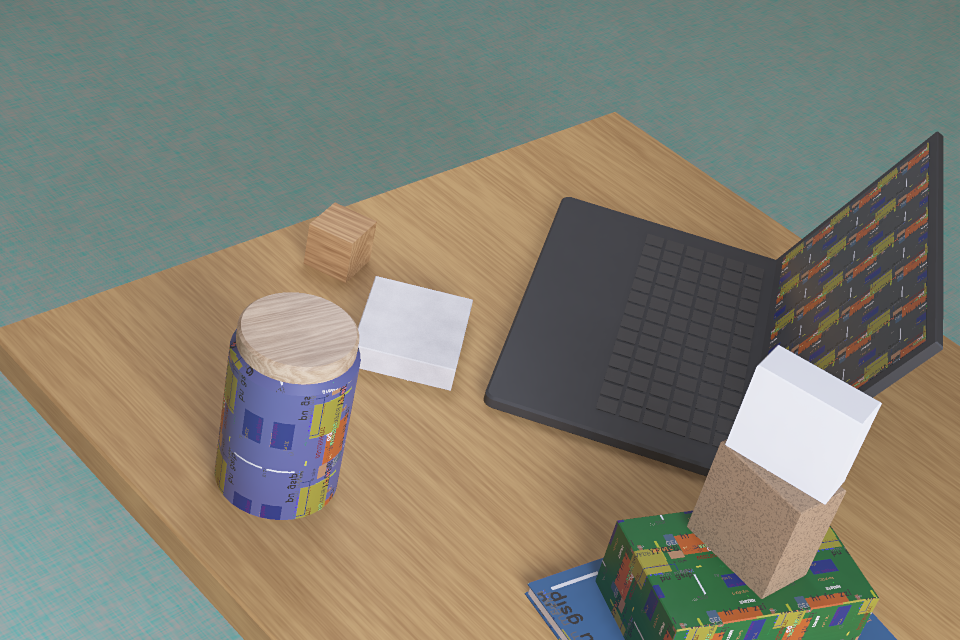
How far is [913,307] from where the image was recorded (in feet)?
3.63

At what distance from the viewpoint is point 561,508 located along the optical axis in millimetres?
1110

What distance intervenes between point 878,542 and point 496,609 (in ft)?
1.04

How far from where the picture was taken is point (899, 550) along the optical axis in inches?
45.08

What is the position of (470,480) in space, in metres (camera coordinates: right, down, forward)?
(-0.007, 0.118, 1.114)

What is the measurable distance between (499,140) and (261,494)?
1.72 meters

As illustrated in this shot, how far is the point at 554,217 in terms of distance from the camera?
138.9 cm

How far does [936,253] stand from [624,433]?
0.890ft

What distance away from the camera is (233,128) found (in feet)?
8.34

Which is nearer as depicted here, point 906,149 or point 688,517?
point 688,517

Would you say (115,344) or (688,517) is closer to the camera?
(688,517)

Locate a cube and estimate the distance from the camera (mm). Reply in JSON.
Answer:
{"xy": [339, 242], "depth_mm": 1249}

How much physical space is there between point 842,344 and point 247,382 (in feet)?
1.54

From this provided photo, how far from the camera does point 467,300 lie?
4.087 ft

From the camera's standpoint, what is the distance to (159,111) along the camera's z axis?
2539 millimetres

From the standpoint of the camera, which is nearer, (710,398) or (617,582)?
(617,582)

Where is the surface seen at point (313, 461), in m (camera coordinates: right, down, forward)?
(-0.111, 0.095, 1.013)

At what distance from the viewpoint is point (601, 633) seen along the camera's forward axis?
1.01 meters
